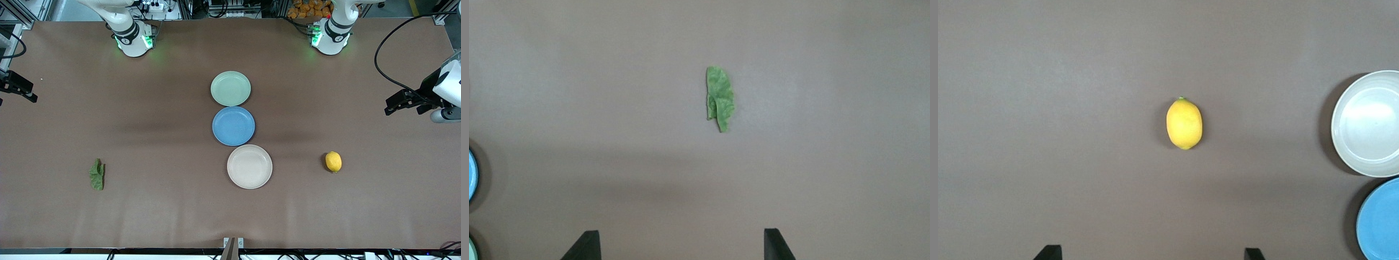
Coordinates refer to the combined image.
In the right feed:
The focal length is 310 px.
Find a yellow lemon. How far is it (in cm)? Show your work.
Location: (1185, 123)
Endpoints: (1184, 98), (1184, 149)
Span in the image = 149 - 98 = 51 px
Real span ≈ 8.9 cm
Distance = focal length × real span / span in the image = 310 × 8.9 / 51 = 54.1 cm
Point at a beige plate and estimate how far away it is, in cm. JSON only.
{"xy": [1380, 123], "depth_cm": 58.0}
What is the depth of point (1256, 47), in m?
0.571
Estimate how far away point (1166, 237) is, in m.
0.605
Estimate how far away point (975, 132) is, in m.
0.575
